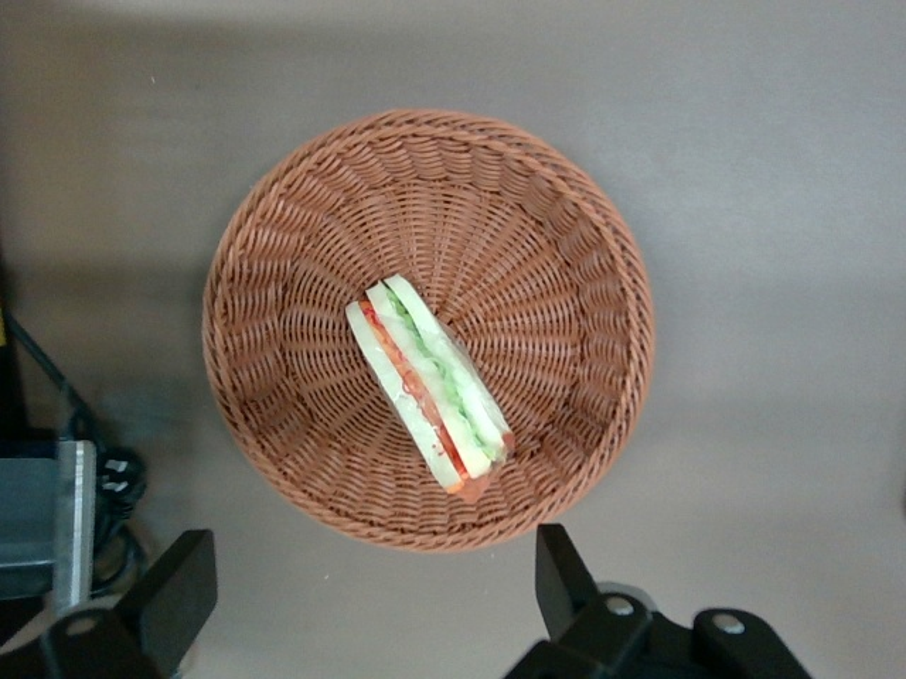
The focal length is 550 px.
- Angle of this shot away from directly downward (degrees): 12 degrees
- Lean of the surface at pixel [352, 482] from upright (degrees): 32 degrees
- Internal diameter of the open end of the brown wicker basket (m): 0.273 m
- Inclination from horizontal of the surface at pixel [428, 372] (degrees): 48 degrees
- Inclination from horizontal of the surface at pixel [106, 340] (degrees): 0 degrees
